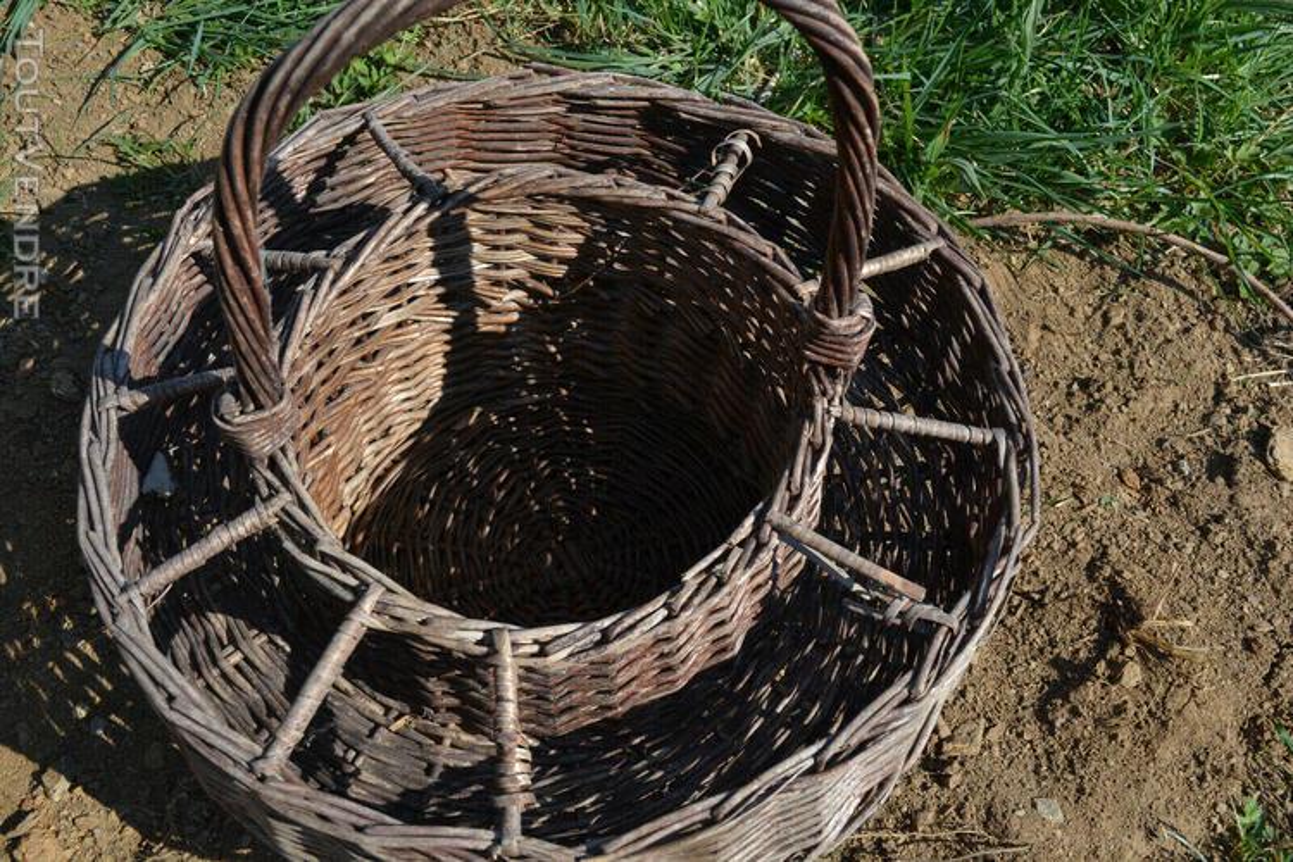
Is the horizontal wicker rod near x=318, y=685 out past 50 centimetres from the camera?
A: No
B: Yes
B: Yes
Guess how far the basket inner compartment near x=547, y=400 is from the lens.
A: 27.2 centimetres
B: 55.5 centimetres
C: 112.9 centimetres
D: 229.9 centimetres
C: 112.9 centimetres
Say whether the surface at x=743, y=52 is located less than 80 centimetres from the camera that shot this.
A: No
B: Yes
A: No
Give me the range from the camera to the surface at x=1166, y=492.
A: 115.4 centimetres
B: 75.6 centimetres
A: 115.4 centimetres
